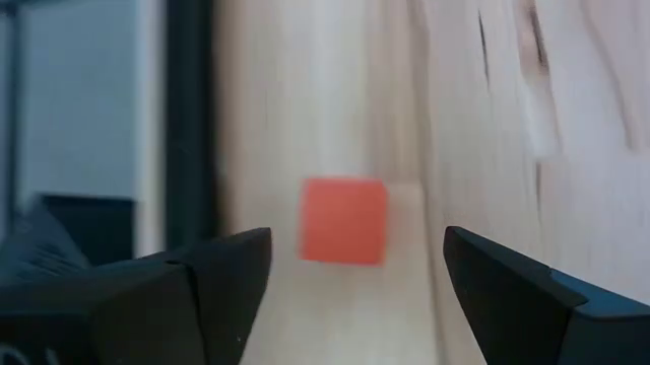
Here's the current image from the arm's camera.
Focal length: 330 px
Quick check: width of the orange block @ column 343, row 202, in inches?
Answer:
1.2
